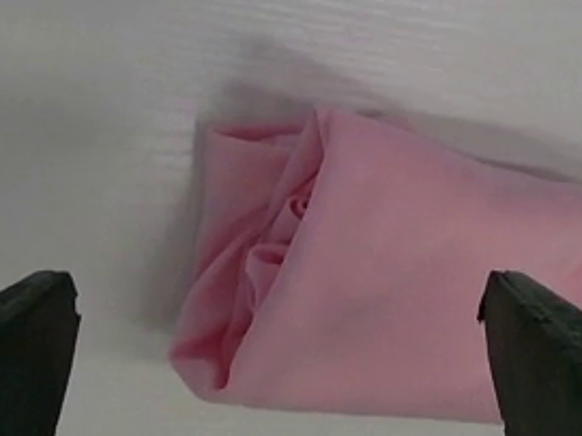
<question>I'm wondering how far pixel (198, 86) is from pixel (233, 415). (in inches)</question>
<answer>4.4 inches</answer>
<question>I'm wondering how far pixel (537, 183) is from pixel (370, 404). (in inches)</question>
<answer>3.3 inches</answer>
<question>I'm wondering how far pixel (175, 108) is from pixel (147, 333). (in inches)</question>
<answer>2.8 inches</answer>
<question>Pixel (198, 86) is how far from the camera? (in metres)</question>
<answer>0.234 metres</answer>
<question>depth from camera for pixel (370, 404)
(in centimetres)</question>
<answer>25.5 centimetres</answer>
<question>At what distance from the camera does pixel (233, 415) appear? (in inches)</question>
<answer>11.1 inches</answer>
